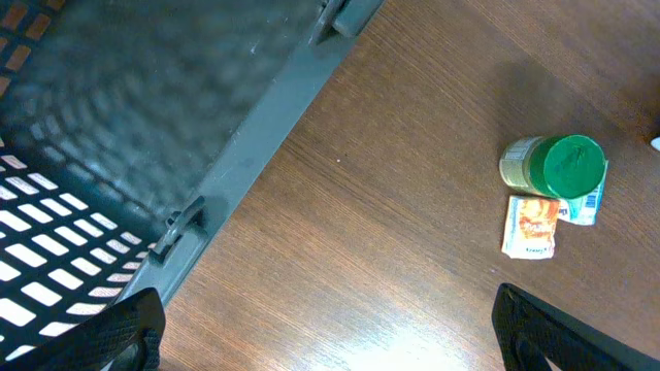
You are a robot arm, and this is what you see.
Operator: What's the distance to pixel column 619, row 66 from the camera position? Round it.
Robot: 16 in
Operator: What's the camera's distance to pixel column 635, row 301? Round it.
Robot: 18 in
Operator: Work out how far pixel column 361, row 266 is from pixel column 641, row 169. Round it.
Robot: 15 in
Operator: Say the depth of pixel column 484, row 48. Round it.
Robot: 16 in
